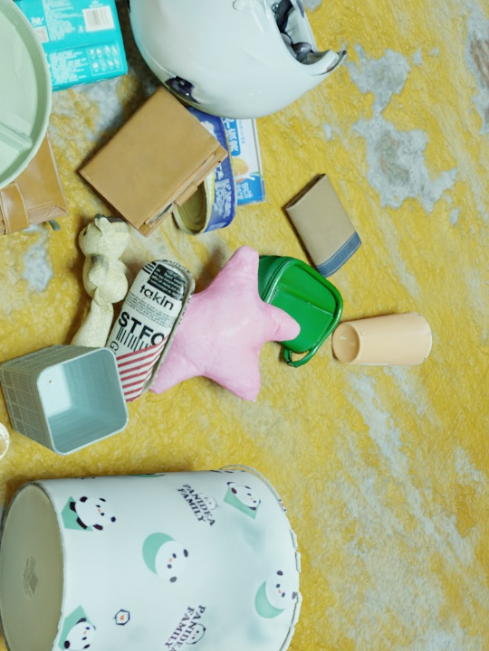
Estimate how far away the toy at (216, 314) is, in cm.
97.5
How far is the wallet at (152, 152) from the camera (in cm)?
90.2
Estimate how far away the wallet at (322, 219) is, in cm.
110.6
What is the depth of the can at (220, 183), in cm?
95.9
